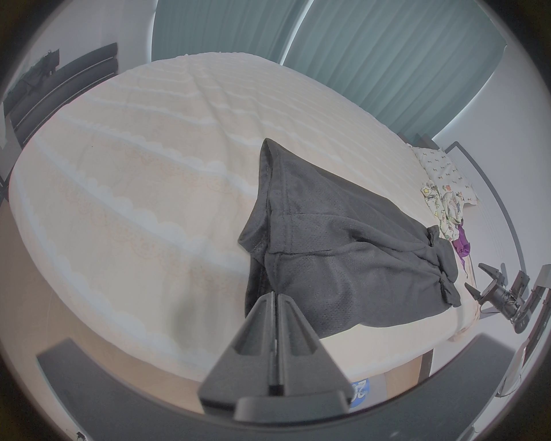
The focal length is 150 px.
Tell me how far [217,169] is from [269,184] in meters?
0.057

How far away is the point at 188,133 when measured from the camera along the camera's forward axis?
6.11 inches

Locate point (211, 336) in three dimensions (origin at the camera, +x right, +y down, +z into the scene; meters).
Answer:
(-0.044, 0.079, 0.081)

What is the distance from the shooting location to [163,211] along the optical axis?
0.352ft

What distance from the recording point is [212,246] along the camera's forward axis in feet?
0.363

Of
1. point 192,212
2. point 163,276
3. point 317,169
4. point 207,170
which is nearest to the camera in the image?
point 163,276

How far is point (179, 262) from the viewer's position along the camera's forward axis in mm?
96

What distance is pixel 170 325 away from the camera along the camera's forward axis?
0.245ft

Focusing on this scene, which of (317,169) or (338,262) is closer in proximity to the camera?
(338,262)

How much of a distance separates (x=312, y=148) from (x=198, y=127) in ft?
0.587

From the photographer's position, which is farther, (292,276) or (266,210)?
(266,210)

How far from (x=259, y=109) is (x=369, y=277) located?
12.48 inches

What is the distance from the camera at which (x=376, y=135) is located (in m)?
0.545

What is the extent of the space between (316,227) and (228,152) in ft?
0.428

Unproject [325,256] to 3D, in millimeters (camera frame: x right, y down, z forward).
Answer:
(41, 30, 117)

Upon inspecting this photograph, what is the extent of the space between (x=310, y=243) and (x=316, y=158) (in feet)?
0.544

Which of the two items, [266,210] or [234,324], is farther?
[266,210]

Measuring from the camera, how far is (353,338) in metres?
0.111

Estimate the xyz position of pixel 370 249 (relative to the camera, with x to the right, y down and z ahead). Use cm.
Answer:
(10.0, 3.0, 13.8)

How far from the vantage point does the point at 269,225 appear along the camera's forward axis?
0.374ft

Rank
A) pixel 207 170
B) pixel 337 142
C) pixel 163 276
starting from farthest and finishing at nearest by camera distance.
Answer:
pixel 337 142 > pixel 207 170 > pixel 163 276

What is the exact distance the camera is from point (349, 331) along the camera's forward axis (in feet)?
0.369

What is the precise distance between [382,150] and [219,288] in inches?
24.72
